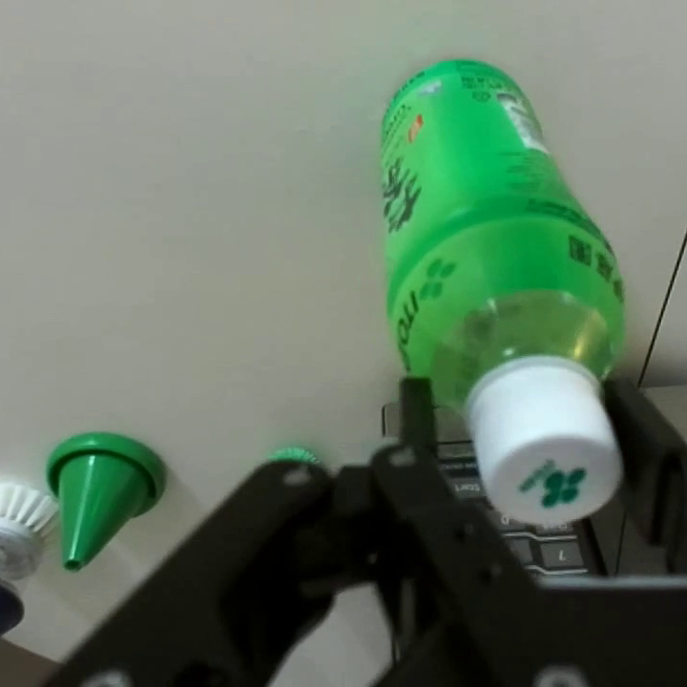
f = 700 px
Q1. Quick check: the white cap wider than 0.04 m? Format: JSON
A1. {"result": false}

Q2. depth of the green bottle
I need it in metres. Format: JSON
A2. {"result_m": 0.168}

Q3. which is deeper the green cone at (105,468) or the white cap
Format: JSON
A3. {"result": "green cone"}

